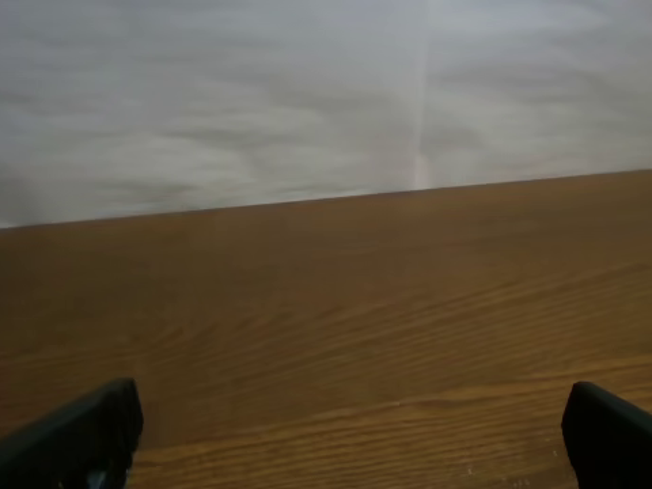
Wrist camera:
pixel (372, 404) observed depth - 0.318 m
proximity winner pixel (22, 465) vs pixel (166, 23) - pixel (22, 465)
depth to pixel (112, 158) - 0.577 m
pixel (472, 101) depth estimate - 0.625 m
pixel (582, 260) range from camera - 0.483 m
